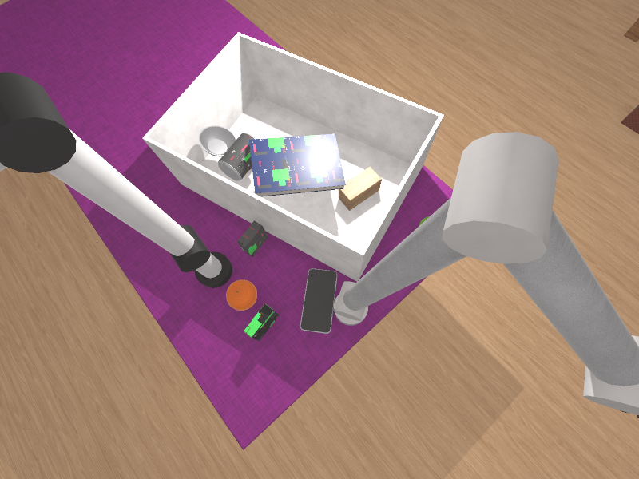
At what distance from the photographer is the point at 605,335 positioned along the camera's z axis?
29.1 centimetres

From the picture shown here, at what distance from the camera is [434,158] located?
1775mm

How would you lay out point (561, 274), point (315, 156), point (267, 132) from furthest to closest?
point (267, 132) > point (315, 156) > point (561, 274)

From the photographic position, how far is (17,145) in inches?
13.14

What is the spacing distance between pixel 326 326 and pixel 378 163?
19.71 inches

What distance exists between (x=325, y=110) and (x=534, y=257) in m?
0.875

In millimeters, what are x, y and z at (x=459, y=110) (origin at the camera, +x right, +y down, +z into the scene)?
(780, -718, 1876)

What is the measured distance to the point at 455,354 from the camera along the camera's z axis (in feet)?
4.688

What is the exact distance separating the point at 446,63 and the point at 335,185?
1636mm

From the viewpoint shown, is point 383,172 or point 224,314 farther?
point 383,172

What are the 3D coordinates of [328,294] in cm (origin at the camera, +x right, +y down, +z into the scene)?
(2.4, 14.3, 86.7)

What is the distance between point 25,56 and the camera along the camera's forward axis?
1.250 meters

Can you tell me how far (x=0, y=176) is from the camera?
1.878 m

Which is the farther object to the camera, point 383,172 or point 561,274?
point 383,172

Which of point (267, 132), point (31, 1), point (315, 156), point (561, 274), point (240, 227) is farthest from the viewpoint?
point (31, 1)

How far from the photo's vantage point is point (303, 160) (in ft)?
2.821

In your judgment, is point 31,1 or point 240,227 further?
point 31,1

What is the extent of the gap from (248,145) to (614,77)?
2217 millimetres

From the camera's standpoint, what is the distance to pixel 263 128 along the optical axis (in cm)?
107.3

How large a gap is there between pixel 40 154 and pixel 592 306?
539mm

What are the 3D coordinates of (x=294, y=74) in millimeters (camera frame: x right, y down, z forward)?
(-70, -458, 936)

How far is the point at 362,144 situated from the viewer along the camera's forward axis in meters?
1.031

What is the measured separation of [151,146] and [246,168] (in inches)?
9.17
